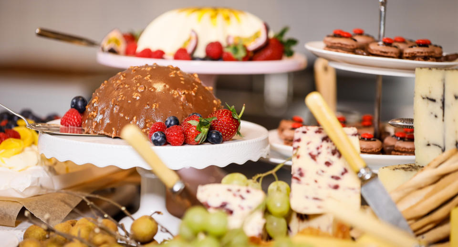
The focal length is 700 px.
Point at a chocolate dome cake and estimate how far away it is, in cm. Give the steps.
Pixel: (146, 99)
Edges: (84, 112), (209, 89)
Apparent size = sqrt((209 - 84)**2 + (112 - 89)**2) = 127 px
True size ~ 17.7 cm
Distance from the camera = focal length * true size / apparent size = 700 * 17.7 / 127 = 97.6 cm
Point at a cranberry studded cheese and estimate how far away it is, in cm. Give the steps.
Pixel: (321, 171)
Edges: (316, 126), (323, 212)
Apparent size = sqrt((323 - 316)**2 + (212 - 126)**2) = 86 px
True size ~ 9.6 cm
Distance from the camera = focal length * true size / apparent size = 700 * 9.6 / 86 = 78.1 cm
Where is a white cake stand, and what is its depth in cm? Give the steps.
Pixel: (166, 153)
Edges: (40, 153), (267, 153)
Apparent size = 267 - 40 = 227 px
True size ~ 29.3 cm
Distance from the camera = focal length * true size / apparent size = 700 * 29.3 / 227 = 90.4 cm
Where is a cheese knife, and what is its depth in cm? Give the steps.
Pixel: (357, 164)
Edges: (309, 93), (411, 233)
Apparent size = sqrt((411 - 309)**2 + (233 - 93)**2) = 173 px
True size ~ 18.2 cm
Distance from the camera = focal length * true size / apparent size = 700 * 18.2 / 173 = 73.6 cm
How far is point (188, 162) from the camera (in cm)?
88.6
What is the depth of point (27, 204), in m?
0.973
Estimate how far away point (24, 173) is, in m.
1.010
